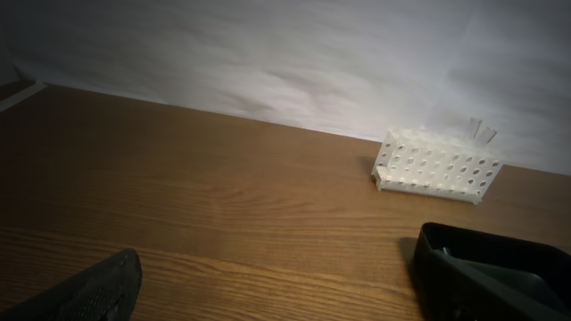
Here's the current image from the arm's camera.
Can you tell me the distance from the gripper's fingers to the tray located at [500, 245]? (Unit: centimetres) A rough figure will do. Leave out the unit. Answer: 37
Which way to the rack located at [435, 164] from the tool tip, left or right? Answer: right
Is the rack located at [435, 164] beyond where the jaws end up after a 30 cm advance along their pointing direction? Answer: yes
